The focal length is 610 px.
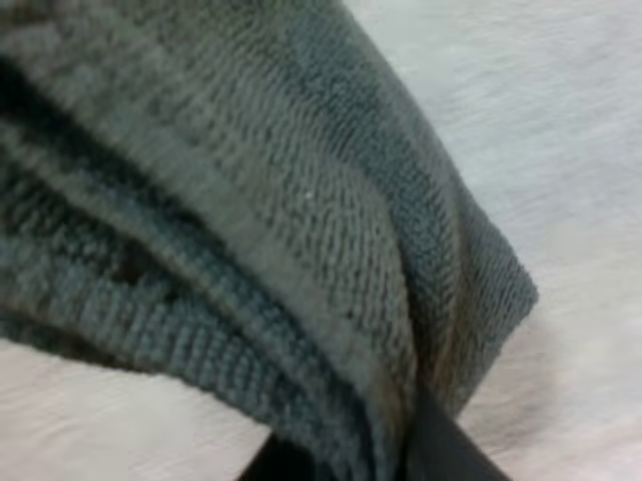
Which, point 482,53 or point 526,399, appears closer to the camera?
point 482,53

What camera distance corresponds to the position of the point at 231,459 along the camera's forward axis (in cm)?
21.5

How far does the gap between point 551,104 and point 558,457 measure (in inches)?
5.12

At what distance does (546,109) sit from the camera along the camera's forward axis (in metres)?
0.201

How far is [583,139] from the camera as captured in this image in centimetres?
20.5

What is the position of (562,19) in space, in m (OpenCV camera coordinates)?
(0.073, -0.074, 0.196)

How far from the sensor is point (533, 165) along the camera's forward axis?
0.672 ft

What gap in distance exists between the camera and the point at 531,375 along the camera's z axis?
0.222 meters

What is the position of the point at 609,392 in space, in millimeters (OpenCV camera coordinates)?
(102, 52, 228)

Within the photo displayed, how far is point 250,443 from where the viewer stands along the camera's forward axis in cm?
21.4

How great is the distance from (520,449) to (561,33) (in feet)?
0.482

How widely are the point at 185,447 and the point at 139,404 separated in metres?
0.022

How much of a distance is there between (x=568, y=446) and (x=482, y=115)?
0.128 metres

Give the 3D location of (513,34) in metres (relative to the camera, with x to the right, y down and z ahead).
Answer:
(0.057, -0.069, 0.195)

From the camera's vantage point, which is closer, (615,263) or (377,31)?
(377,31)

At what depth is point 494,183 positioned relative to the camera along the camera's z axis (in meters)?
0.204

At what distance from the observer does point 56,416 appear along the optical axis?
20.3 centimetres

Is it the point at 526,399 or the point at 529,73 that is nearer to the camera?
the point at 529,73

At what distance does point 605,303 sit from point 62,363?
187 mm

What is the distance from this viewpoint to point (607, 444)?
23.3cm
